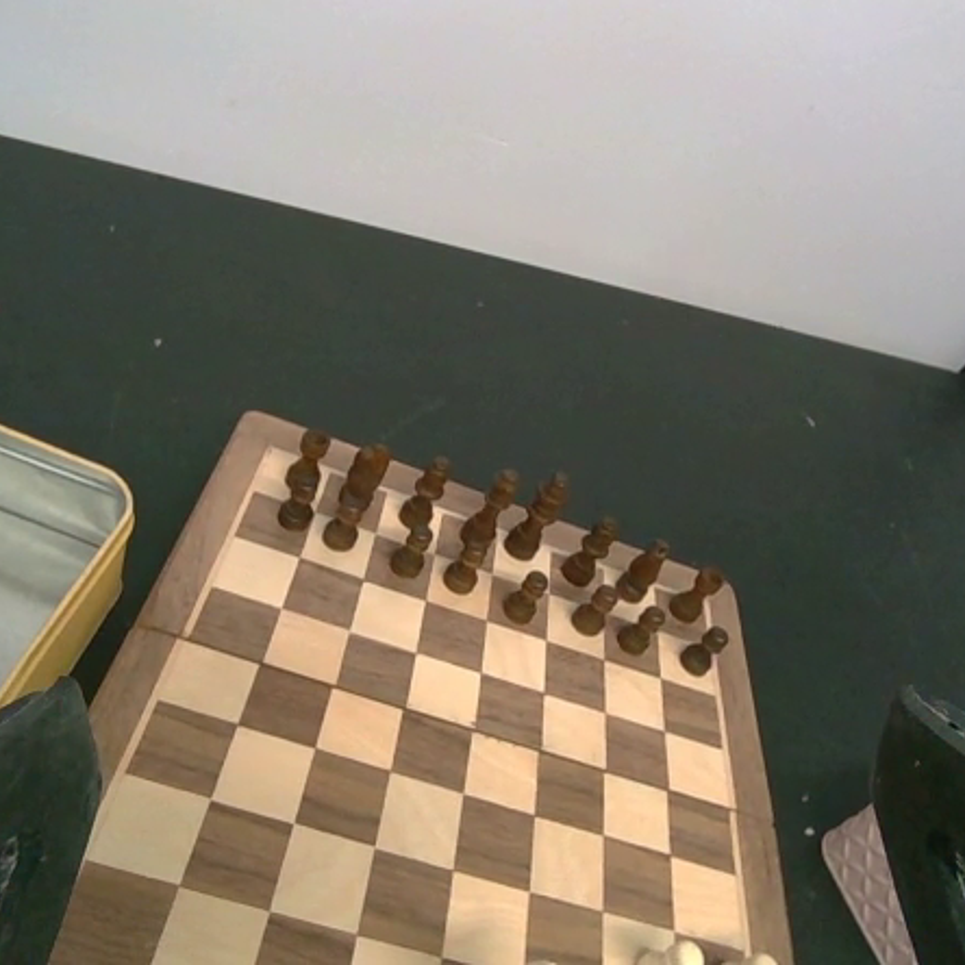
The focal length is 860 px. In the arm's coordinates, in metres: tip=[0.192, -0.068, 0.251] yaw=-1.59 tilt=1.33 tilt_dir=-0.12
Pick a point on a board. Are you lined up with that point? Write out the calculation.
Board: at (366, 770)
Spot straight below the gripper: below the picture
Gap right in the picture ≈ 0.038 m
Gap up in the picture ≈ 0.117 m
Picture right, in the arm's axes = (cos(yaw), sin(yaw)) = (cos(-1.59), sin(-1.59)) = (-0.019, -1.000)
Picture up, in the arm's axes = (-sin(yaw), cos(yaw)) = (1.000, -0.019)
Move = gap right × picture right + gap up × picture up = 0.038 × (-0.019, -1.000) + 0.117 × (1.000, -0.019) = (0.116, -0.040) m
Goal = tip + move = (0.192, -0.068) + (0.116, -0.040) = (0.308, -0.108) m
Distance to move = √(0.116² + (-0.040)²) = 0.123 m
Lined up (within 0.02 m)? 0.123 ≥ 0.02, so no
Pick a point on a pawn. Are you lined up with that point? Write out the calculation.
Pawn: at (520, 605)
Spot straight below the gripper: below the picture
Gap right in the picture ≈ 0.101 m
Gap up in the picture ≈ 0.209 m
Picture right, in the arm's axes = (cos(yaw), sin(yaw)) = (cos(-1.59), sin(-1.59)) = (-0.019, -1.000)
Picture up, in the arm's axes = (-sin(yaw), cos(yaw)) = (1.000, -0.019)
Move = gap right × picture right + gap up × picture up = 0.101 × (-0.019, -1.000) + 0.209 × (1.000, -0.019) = (0.207, -0.105) m
Goal = tip + move = (0.192, -0.068) + (0.207, -0.105) = (0.399, -0.173) m
Distance to move = √(0.207² + (-0.105)²) = 0.232 m
Lined up (within 0.02 m)? 0.232 ≥ 0.02, so no
